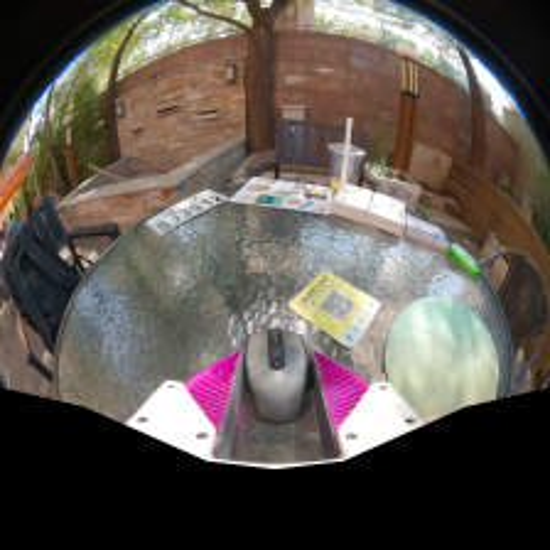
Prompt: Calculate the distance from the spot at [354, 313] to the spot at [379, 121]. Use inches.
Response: About 135.1 inches.

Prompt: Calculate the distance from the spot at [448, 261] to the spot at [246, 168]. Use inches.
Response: About 87.6 inches.

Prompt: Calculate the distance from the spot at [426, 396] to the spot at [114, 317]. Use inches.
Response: About 15.4 inches.

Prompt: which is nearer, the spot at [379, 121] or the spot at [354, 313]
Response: The spot at [354, 313].

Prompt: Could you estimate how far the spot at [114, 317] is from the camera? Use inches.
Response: About 8.8 inches.

